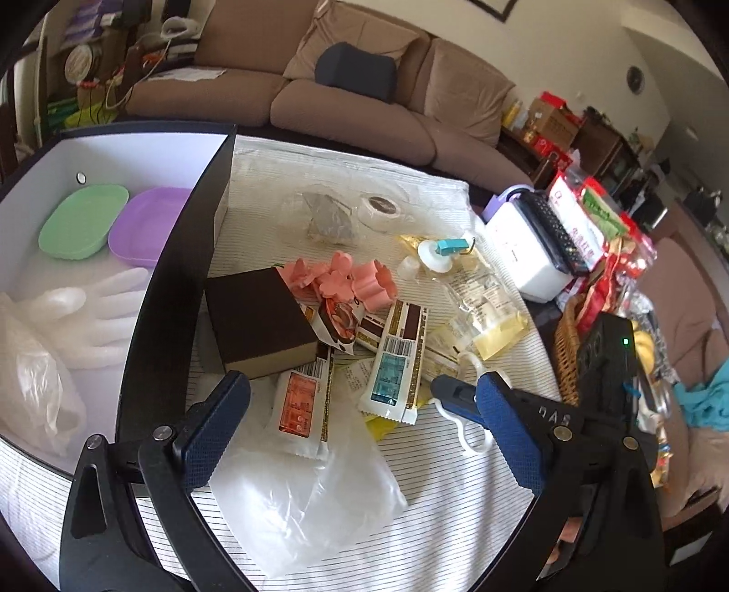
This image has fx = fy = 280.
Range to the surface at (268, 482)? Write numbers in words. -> One hundred forty-four millimetres
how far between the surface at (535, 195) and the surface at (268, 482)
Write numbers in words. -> Five hundred sixty-one millimetres
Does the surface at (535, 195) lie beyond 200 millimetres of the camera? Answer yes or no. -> Yes
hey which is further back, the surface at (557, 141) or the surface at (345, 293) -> The surface at (557, 141)
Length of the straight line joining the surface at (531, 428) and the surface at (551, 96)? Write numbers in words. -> Two thousand three hundred twenty-eight millimetres
